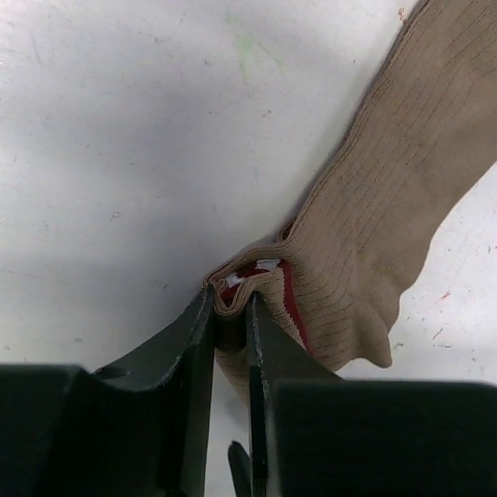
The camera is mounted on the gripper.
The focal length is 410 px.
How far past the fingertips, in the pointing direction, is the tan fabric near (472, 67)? 8.5 centimetres.
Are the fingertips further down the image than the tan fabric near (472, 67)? Yes.
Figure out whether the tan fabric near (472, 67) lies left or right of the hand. Right.
